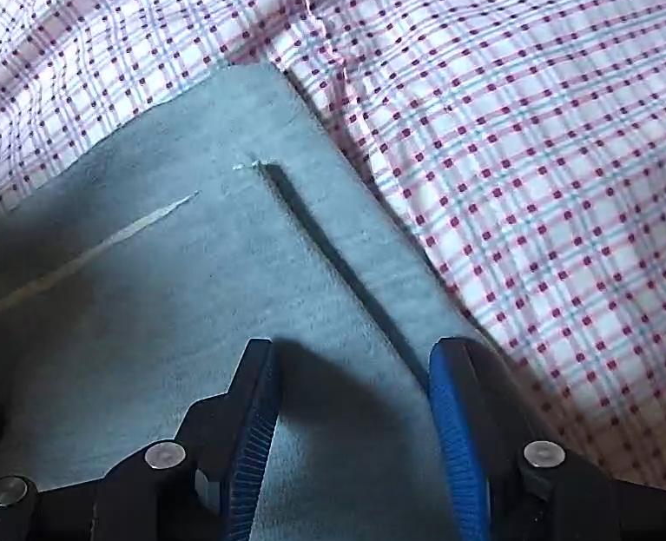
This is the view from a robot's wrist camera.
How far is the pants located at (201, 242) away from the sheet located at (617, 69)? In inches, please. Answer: 4.6 inches
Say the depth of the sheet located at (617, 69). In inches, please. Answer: 4.8 inches
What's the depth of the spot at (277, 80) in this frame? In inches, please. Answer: 5.1 inches
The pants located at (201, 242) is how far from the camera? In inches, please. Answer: 4.9 inches
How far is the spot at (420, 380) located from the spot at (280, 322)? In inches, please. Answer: 1.3 inches
